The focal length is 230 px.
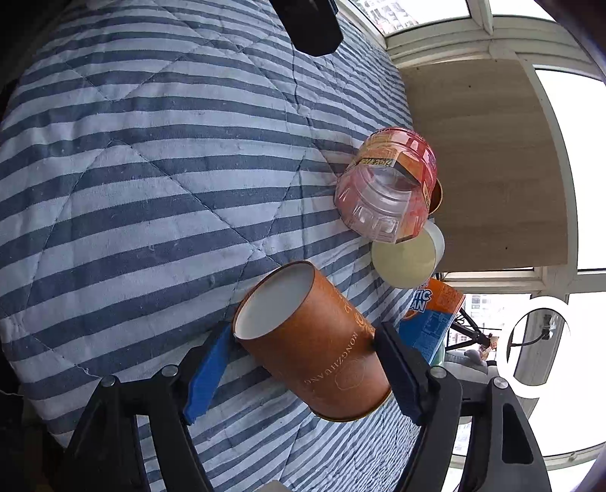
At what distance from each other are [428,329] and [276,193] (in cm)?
21.7

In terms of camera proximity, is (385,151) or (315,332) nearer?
(315,332)

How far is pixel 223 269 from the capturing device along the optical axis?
0.12 meters

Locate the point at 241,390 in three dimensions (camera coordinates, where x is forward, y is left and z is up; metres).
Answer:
(0.122, 0.038, -0.077)

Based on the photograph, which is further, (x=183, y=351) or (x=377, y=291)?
(x=377, y=291)

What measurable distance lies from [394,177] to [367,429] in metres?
0.31

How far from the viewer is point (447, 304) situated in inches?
8.97

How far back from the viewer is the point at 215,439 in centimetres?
10.5

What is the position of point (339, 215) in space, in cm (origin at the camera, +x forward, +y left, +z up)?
(20.3, -3.1, 4.2)

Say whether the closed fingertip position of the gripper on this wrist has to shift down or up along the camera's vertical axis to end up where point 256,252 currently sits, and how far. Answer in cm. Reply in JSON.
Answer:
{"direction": "up", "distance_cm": 4.2}

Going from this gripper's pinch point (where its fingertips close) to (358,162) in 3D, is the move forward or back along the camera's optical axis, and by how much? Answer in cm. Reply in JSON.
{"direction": "forward", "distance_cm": 3.3}

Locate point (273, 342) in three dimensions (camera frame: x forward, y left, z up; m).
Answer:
(0.103, 0.014, -0.037)

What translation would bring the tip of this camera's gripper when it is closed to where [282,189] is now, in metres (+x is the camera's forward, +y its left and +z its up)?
(0.024, 0.016, 0.086)

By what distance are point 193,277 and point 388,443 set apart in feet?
1.51

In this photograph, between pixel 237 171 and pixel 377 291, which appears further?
pixel 377 291

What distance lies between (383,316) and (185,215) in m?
0.25

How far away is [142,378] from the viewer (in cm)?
8.1

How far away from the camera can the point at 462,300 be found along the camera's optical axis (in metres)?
0.23

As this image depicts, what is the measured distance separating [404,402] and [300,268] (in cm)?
8.5

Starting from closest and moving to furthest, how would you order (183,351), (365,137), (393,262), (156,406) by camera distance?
(156,406)
(183,351)
(393,262)
(365,137)

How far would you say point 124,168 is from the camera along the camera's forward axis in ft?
0.26

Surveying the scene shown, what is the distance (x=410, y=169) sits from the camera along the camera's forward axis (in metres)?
0.15

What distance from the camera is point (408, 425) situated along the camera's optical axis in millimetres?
426

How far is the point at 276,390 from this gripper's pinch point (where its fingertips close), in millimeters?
56

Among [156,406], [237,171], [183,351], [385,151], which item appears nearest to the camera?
[156,406]

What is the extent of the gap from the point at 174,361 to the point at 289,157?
5.88 inches

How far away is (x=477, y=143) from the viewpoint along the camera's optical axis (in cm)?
38.5
